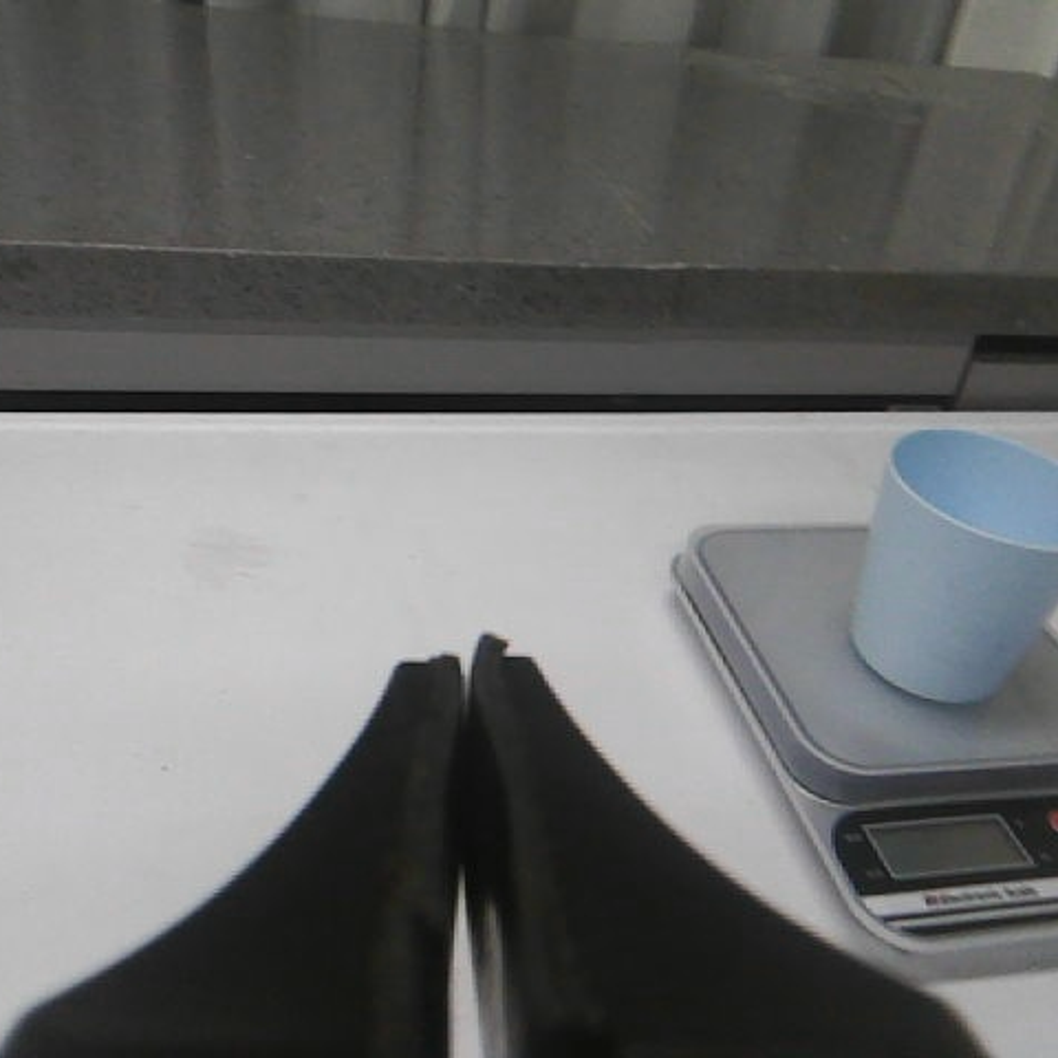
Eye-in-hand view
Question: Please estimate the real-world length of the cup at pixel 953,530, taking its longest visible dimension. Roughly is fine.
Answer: approximately 10 cm

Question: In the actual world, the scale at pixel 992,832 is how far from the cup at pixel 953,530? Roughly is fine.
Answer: approximately 11 cm

